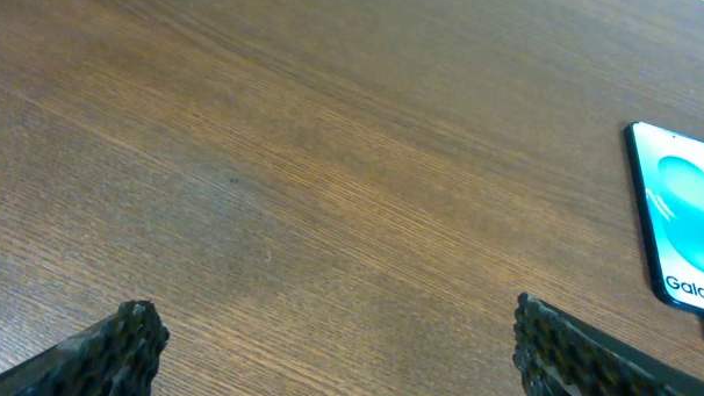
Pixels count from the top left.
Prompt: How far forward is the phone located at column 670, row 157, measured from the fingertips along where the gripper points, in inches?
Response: 8.1 inches

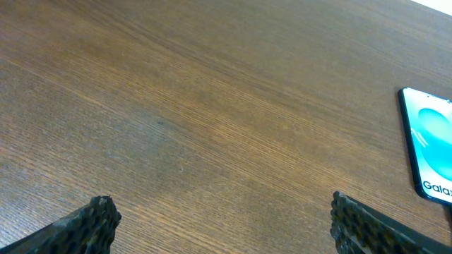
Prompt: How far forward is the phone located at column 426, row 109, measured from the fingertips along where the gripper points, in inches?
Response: 8.0 inches

